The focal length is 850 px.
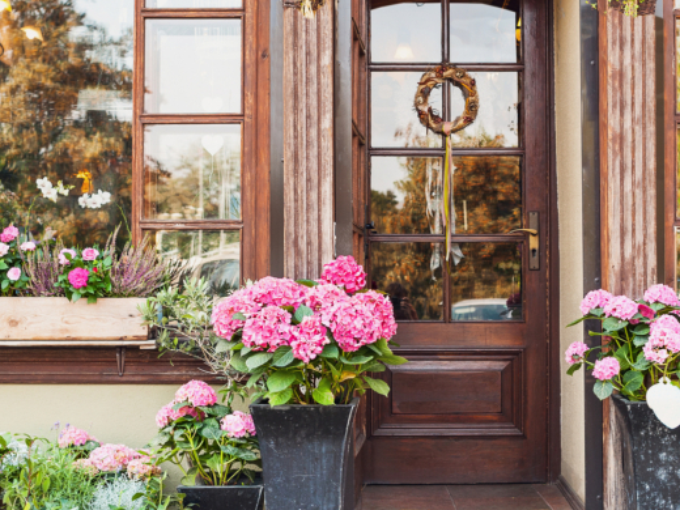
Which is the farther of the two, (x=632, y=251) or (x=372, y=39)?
(x=372, y=39)

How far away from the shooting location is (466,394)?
4626 millimetres

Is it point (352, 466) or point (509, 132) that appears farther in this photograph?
point (509, 132)

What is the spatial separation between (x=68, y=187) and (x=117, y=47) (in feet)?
2.23

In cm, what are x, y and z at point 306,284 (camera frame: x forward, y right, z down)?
(354, -13, 12)

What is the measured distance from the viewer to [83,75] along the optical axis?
405cm

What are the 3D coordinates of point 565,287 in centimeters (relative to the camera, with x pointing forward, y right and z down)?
(422, 115, 16)

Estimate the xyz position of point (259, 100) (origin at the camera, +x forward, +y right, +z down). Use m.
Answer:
(3.87, -0.35, -0.70)

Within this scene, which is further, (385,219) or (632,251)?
(385,219)

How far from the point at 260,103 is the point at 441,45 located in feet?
4.33

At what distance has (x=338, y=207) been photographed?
3769mm

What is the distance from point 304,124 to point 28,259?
4.43 ft

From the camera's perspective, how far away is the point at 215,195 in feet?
13.0

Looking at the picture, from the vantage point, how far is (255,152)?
3894 millimetres

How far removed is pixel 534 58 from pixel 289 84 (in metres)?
1.66

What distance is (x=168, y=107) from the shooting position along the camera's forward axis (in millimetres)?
3992

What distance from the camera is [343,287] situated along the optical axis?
3.39 meters

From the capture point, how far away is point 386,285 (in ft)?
15.3

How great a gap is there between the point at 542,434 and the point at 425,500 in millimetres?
786

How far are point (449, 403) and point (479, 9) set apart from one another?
2.20m

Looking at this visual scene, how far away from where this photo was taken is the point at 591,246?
11.9 ft
